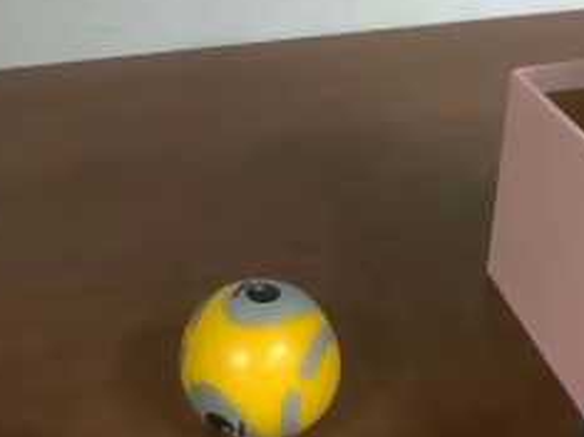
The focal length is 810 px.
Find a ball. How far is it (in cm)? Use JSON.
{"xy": [259, 348], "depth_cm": 27.0}
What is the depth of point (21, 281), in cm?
39.6
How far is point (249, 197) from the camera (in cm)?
44.4
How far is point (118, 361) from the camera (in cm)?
34.4
